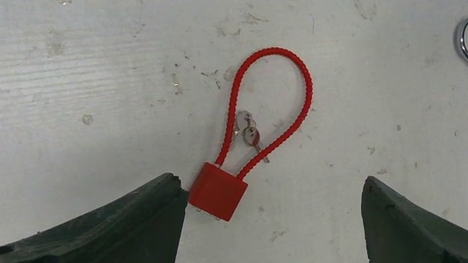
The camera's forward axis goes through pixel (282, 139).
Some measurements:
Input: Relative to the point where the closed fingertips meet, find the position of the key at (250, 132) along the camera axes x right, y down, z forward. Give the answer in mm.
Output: (-20, -22, 139)
